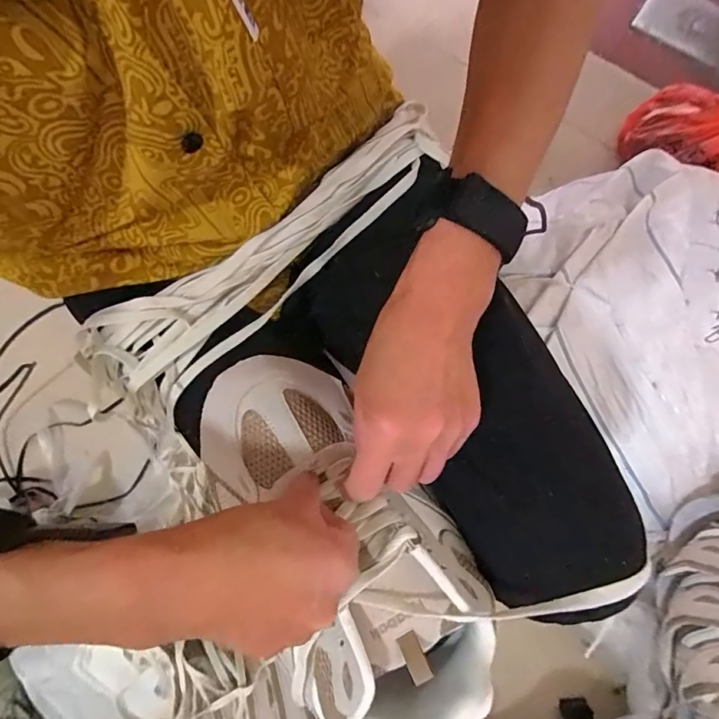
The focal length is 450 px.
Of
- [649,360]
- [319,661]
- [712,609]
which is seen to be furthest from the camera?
[649,360]

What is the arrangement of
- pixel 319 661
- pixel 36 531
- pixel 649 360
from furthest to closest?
pixel 649 360
pixel 319 661
pixel 36 531

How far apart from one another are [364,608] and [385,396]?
0.426 ft

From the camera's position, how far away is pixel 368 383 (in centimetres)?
23.7

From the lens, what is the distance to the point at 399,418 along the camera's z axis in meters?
0.217

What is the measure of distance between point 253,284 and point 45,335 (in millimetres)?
605

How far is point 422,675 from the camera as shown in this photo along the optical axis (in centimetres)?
24.4

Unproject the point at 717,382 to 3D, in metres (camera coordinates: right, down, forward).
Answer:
(0.460, 0.030, 0.579)

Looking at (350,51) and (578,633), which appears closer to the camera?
(350,51)

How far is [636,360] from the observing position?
0.591 metres

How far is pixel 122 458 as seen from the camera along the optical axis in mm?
652

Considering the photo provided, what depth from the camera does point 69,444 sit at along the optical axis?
659 mm

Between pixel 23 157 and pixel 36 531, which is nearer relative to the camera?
pixel 36 531

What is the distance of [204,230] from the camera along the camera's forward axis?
30.5 centimetres

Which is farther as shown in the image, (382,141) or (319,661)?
(382,141)

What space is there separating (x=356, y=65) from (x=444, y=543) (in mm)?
309

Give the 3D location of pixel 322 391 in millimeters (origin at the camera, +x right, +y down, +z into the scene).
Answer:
(-26, 22, 311)

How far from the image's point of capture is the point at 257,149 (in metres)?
0.267

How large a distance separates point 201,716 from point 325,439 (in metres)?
0.364

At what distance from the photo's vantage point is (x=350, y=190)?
32.8 centimetres

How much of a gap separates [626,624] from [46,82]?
75.7cm

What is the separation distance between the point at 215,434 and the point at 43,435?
519 millimetres

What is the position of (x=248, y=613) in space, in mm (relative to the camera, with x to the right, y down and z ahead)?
(-49, 113, 200)
